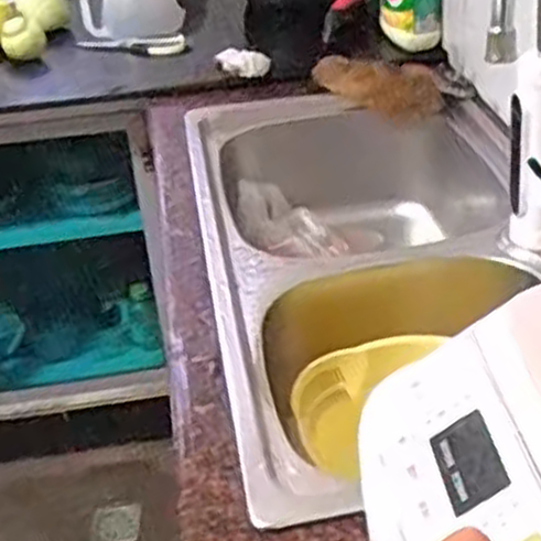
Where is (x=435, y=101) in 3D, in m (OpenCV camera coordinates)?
(0.254, -0.259, 1.331)

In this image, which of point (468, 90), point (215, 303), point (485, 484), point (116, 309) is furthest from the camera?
point (116, 309)

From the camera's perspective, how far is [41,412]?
72.85 inches

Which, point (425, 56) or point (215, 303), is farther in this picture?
point (425, 56)

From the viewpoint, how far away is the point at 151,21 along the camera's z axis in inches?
63.18

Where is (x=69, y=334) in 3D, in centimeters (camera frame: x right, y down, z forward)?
(-43.7, 13.8, 196.5)

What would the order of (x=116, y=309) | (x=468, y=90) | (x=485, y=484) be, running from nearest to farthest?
1. (x=485, y=484)
2. (x=468, y=90)
3. (x=116, y=309)

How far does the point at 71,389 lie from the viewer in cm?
187.1

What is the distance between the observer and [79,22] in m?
1.682

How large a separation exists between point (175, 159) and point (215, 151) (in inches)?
4.82

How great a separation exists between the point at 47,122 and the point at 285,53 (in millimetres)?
597

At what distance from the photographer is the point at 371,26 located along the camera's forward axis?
1.596 meters

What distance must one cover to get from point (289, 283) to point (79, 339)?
111.9 centimetres

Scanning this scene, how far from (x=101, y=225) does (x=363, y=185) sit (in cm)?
60.3

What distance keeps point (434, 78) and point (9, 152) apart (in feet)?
2.518

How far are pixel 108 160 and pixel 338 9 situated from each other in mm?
507

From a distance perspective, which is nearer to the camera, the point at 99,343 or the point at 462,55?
the point at 462,55

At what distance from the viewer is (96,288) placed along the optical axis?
1876 mm

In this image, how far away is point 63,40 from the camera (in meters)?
1.640

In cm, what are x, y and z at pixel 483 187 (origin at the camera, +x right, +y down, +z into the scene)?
(33.3, -12.9, 136.1)

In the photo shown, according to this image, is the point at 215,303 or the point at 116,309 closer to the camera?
the point at 215,303

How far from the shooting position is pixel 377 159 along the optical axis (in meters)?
1.367

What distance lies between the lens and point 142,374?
1923mm
